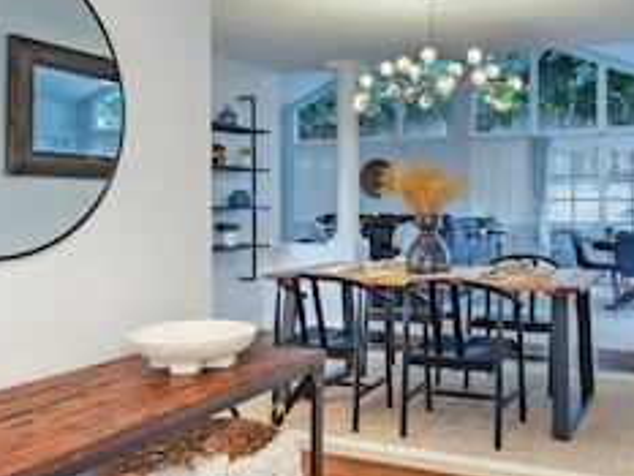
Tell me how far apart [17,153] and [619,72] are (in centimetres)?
910

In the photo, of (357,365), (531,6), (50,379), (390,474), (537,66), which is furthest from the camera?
(537,66)

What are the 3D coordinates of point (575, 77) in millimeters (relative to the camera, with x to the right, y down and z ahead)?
(3670, -2269, 9541)

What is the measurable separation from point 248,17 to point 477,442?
10.3 feet

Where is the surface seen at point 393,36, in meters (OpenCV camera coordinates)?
(0.62, -1.55, 5.37)

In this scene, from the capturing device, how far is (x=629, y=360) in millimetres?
4848

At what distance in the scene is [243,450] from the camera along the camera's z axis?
1977 millimetres

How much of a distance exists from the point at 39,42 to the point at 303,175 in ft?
31.0

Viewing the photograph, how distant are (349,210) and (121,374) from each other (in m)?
4.68

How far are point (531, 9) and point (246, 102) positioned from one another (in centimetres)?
283

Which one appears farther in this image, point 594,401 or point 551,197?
point 551,197

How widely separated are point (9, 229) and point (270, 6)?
10.5 ft

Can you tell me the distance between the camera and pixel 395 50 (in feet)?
19.3

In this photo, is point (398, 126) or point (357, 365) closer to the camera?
point (357, 365)

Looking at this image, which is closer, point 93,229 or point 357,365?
point 93,229

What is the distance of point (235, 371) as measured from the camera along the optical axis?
1.86 meters

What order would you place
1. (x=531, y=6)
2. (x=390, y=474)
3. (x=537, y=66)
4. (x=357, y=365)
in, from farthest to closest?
1. (x=537, y=66)
2. (x=531, y=6)
3. (x=357, y=365)
4. (x=390, y=474)

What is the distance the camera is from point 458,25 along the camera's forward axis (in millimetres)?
4966

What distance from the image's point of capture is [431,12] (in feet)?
15.1

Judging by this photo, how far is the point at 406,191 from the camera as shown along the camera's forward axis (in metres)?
3.73

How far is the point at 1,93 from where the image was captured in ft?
5.80

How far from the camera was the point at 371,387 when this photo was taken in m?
3.78

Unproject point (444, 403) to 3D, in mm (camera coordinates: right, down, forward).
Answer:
(741, 912, 3969)
